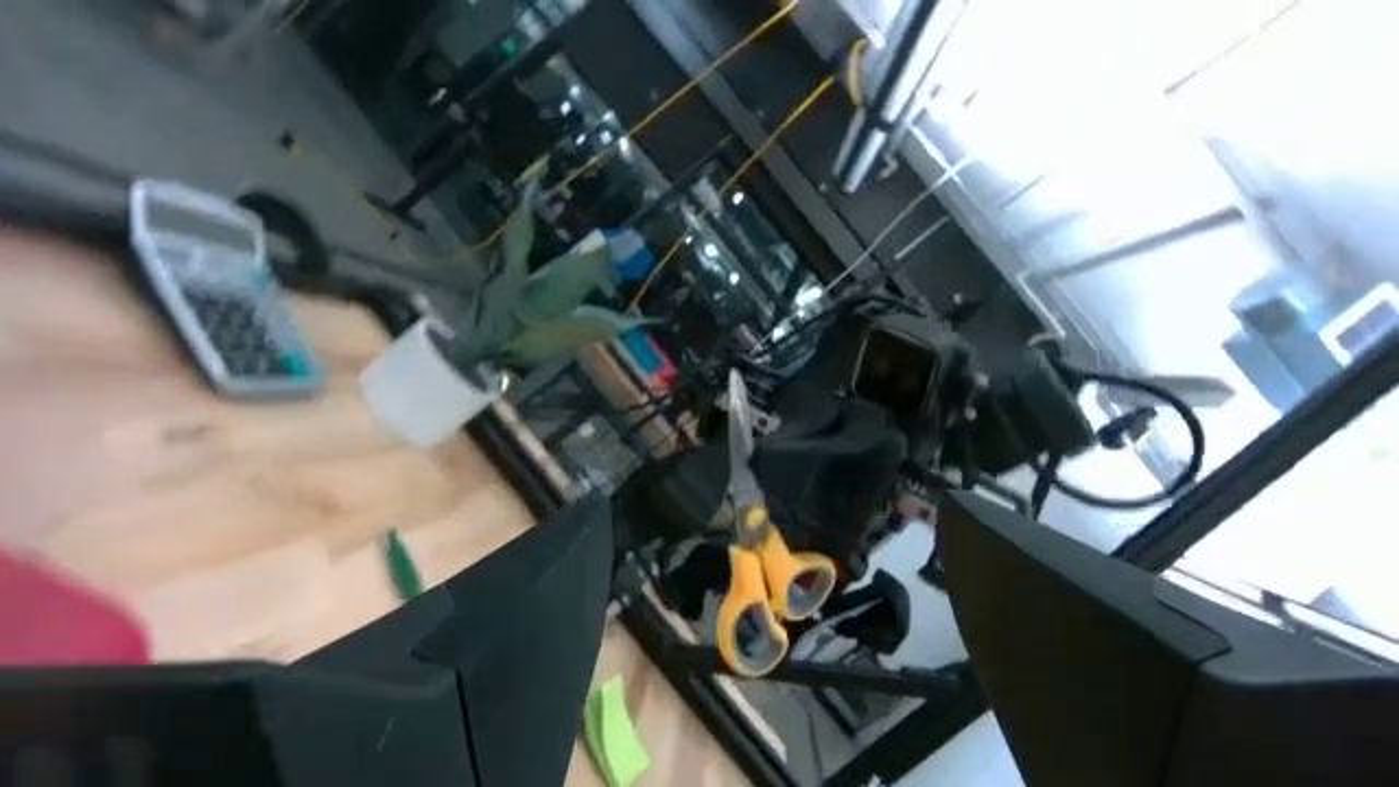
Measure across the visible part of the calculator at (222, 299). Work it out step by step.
Real span ≈ 15.7 cm
Edges: (175, 184), (263, 397)
Span in the image = √((263 - 175)² + (397 - 184)²) = 230 px
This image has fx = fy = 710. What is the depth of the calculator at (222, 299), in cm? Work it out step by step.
Distance from the camera = focal length · real span / span in the image = 710 · 15.7 / 230 = 48.5 cm
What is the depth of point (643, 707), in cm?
66.3
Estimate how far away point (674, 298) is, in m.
4.64
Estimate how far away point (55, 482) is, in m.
0.31
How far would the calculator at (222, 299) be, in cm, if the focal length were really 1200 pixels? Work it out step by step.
Distance from the camera = focal length · real span / span in the image = 1200 · 15.7 / 230 = 81.9 cm
